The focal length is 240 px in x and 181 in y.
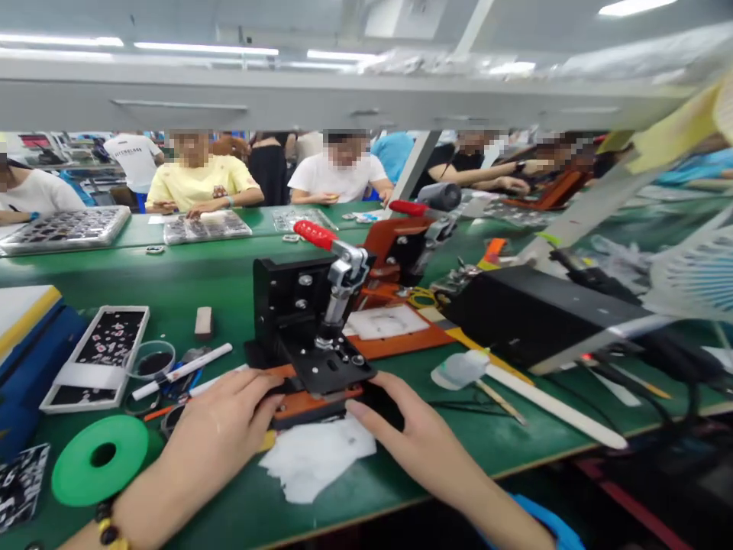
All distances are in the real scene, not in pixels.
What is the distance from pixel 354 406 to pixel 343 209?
1053 mm

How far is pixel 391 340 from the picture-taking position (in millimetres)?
428

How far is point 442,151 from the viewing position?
1.44 meters

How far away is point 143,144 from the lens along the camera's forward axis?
56.32 inches

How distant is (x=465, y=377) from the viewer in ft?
1.28

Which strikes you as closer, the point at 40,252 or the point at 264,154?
the point at 40,252

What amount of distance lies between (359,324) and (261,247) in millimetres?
434

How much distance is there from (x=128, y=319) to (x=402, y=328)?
1.561 ft

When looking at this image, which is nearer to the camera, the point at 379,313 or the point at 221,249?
the point at 379,313

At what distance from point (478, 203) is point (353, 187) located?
20.62 inches

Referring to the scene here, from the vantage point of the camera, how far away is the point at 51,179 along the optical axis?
487 millimetres

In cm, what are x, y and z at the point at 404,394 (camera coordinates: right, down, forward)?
(3.6, 16.8, 29.4)

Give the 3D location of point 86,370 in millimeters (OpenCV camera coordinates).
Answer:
(-317, 157, 180)

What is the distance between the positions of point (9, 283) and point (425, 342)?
90.8 centimetres

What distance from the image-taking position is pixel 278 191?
1.99 metres

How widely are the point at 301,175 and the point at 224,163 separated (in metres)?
0.40

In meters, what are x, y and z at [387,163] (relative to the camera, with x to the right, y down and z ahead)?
(0.204, -1.597, 2.897)

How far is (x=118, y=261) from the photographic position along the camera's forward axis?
0.45 meters

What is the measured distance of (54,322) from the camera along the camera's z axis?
184mm

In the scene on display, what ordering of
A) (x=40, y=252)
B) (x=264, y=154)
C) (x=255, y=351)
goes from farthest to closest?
(x=264, y=154)
(x=40, y=252)
(x=255, y=351)

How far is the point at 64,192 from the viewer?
1.748 feet

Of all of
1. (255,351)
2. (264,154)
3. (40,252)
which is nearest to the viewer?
(255,351)
